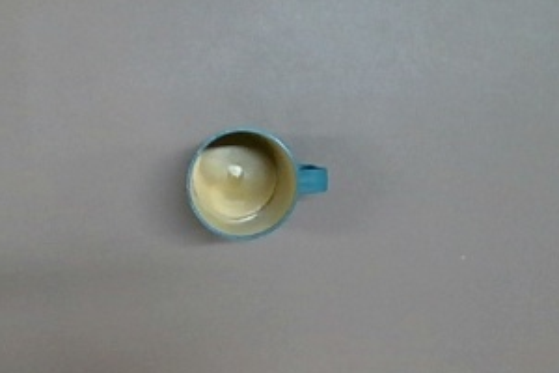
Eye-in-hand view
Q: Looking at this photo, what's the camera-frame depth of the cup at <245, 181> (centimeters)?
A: Estimated at 61.9 cm.
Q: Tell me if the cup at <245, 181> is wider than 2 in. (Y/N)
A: Y.
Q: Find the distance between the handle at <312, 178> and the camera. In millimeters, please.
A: It's roughly 599 mm from the lens.
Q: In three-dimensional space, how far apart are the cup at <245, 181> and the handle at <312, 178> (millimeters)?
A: Close to 58 mm.
